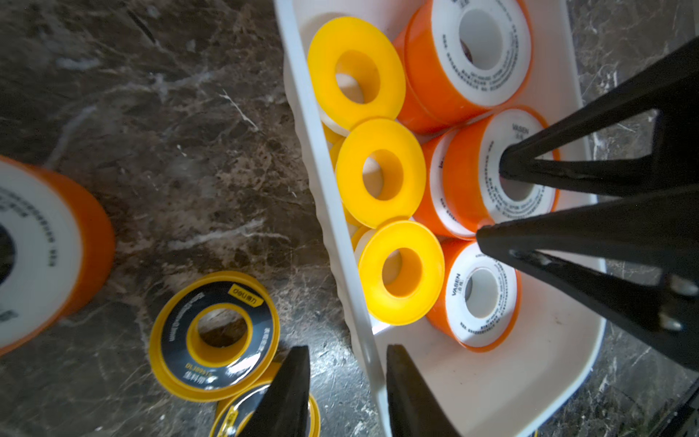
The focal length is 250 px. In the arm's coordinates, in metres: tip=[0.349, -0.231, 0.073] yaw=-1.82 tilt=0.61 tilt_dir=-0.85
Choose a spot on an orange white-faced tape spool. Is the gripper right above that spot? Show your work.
Orange white-faced tape spool: at (474, 313)
Spot straight below the gripper: (310, 307)
Gap right in the image ≈ 0.109 m
Gap up in the image ≈ -0.010 m
Image right, in the arm's axes = (cos(yaw), sin(yaw)) = (cos(-1.82), sin(-1.82)) = (-0.247, -0.969)
Image up, in the arm's axes = (-sin(yaw), cos(yaw)) = (0.969, -0.247)
Move = gap right · image right + gap up · image up = 0.109 · (-0.247, -0.969) + (-0.010) · (0.969, -0.247) = (-0.037, -0.103) m
New position = tip + move = (0.349, -0.231) + (-0.037, -0.103) = (0.312, -0.334) m
Length of the move = √((-0.037)² + (-0.103)²) = 0.109 m
Lined up (within 0.02 m)? 0.109 ≥ 0.02, so no
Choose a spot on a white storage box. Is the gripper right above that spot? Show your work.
White storage box: at (498, 390)
Spot straight below the gripper: (310, 307)
Gap right in the image ≈ 0.102 m
Gap up in the image ≈ -0.044 m
Image right, in the arm's axes = (cos(yaw), sin(yaw)) = (cos(-1.82), sin(-1.82)) = (-0.247, -0.969)
Image up, in the arm's axes = (-sin(yaw), cos(yaw)) = (0.969, -0.247)
Move = gap right · image right + gap up · image up = 0.102 · (-0.247, -0.969) + (-0.044) · (0.969, -0.247) = (-0.068, -0.088) m
New position = tip + move = (0.349, -0.231) + (-0.068, -0.088) = (0.281, -0.319) m
Length of the move = √((-0.068)² + (-0.088)²) = 0.111 m
Lined up (within 0.02 m)? 0.111 ≥ 0.02, so no
